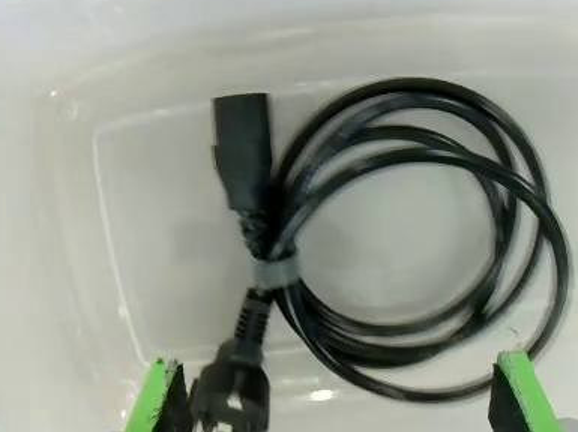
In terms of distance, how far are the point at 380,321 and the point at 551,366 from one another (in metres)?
0.091

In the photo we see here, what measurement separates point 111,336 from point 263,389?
0.079 meters

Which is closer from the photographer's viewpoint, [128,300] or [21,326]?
[21,326]

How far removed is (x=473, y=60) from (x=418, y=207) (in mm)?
73

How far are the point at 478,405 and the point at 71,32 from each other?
0.876 ft

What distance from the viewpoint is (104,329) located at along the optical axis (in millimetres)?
243

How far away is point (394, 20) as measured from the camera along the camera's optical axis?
0.213 m

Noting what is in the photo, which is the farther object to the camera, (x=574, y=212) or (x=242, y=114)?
(x=574, y=212)

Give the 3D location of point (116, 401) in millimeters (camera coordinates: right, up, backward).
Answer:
(-86, -89, -247)

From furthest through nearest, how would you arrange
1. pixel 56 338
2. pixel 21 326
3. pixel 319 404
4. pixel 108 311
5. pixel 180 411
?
pixel 319 404
pixel 108 311
pixel 56 338
pixel 21 326
pixel 180 411

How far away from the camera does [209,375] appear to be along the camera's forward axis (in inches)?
8.60

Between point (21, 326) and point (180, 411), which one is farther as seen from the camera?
point (21, 326)

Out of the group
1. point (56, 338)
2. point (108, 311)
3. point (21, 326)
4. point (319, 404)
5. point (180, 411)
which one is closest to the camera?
point (180, 411)

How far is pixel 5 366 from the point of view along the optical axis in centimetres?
18.2

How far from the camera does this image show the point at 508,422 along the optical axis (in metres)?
0.116

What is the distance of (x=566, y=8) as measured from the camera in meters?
0.204

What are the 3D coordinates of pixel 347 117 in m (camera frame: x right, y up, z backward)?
(0.023, 0.039, -0.215)

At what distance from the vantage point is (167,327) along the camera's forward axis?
24.8 cm

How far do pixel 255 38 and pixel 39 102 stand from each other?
0.310 ft

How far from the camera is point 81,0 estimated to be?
14.4cm

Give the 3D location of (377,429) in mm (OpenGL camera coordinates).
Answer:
(46, -115, -276)

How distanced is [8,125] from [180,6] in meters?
0.089

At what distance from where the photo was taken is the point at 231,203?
0.705 feet
